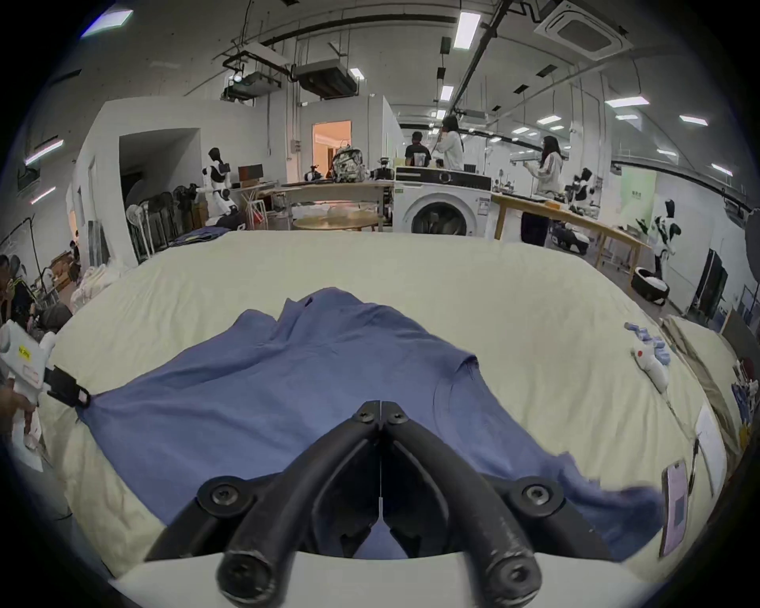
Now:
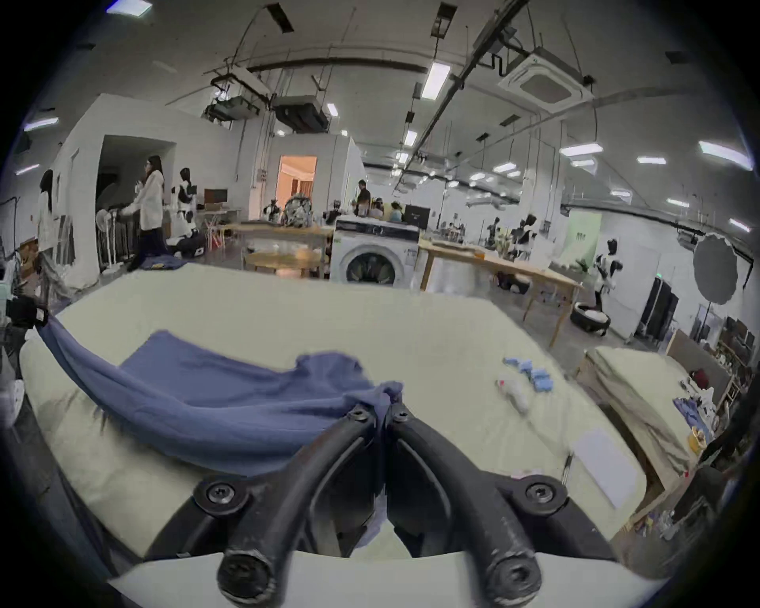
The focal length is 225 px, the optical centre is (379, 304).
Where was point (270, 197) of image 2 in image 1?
[309, 165]
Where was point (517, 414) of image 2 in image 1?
[656, 392]
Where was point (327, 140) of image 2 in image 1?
[359, 103]
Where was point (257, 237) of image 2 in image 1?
[302, 203]
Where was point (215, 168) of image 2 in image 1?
[245, 145]
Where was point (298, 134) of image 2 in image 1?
[326, 100]
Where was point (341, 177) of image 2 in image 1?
[380, 139]
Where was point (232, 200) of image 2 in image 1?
[268, 174]
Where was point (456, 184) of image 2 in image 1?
[498, 140]
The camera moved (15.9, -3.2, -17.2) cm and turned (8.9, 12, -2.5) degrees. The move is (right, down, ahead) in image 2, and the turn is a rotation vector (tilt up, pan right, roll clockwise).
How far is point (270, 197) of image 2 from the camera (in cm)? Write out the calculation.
Same point in image 1: (309, 165)
Lens distortion: too large to triangulate
Estimated depth ≈ 561.6 cm
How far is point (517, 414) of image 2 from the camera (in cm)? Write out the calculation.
Same point in image 1: (656, 392)
Lens distortion: too large to triangulate
Estimated depth ≈ 41.6 cm
